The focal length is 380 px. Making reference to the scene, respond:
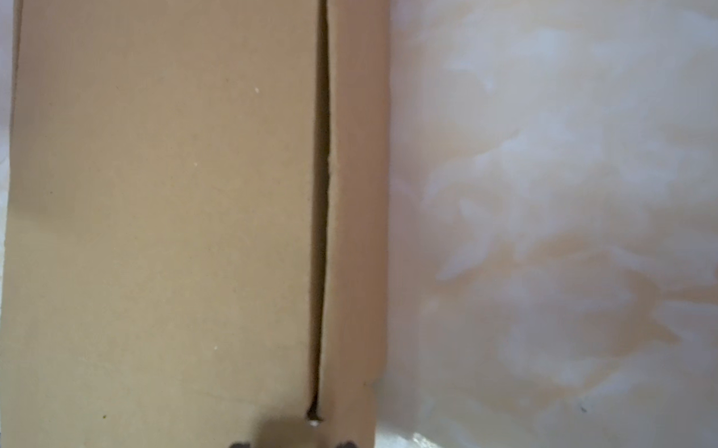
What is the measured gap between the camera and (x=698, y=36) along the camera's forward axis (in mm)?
121

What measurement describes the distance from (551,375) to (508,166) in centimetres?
6.1

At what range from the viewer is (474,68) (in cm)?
13.8

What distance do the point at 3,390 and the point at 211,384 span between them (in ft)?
0.390

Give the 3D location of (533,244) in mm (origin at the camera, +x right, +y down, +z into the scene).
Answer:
(52, 7, 129)

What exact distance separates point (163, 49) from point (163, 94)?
0.55 inches

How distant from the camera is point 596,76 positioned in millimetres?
127

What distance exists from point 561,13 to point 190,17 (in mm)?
111

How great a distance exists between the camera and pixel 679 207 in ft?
0.392

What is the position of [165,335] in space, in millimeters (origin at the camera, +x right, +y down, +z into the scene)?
(-58, 31, 104)

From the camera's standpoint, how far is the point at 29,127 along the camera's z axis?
13.9 centimetres

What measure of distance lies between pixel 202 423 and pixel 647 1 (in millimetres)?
164

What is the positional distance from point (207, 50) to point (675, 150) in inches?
5.16

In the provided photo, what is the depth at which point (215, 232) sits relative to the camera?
0.100 m

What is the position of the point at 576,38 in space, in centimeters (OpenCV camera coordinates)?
(6.2, -5.1, 13.0)

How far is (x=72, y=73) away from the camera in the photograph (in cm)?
13.1

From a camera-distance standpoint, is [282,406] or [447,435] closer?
[282,406]

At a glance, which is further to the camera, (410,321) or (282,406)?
(410,321)

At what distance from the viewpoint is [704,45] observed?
121 mm

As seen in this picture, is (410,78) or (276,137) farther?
(410,78)

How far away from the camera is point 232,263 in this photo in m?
0.098
